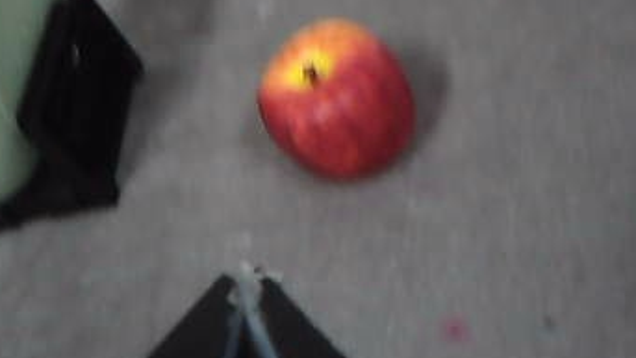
the apple lateral offset relative to the gripper	right by 0.04 m
forward reach from the fingertips to the apple	0.24 m
